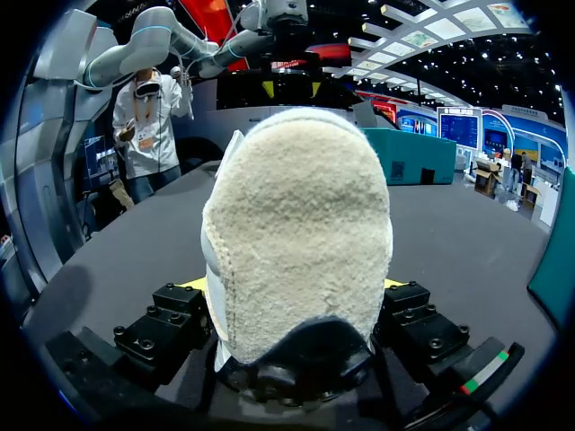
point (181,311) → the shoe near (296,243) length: 0.059 m
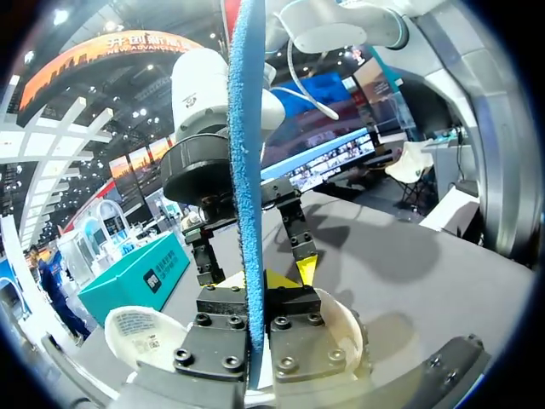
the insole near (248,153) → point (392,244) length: 0.319 m
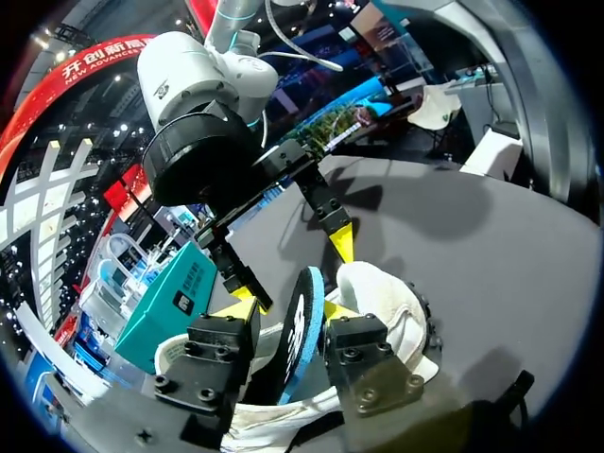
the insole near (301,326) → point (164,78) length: 0.244 m
